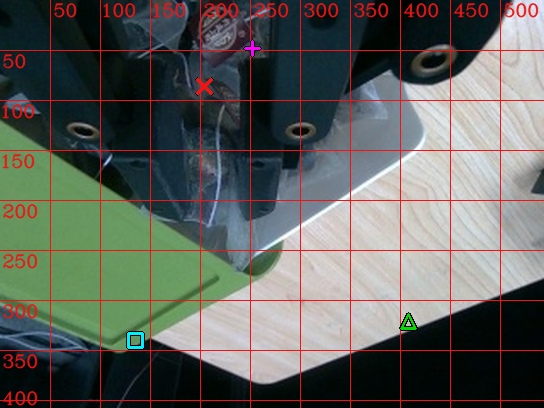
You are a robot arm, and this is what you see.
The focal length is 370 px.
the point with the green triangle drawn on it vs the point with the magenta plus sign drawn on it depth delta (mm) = 320
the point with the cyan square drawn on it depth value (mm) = 220
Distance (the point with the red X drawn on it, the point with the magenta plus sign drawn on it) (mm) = 22
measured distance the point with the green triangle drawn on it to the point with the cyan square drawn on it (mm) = 345
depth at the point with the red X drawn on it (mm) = 129
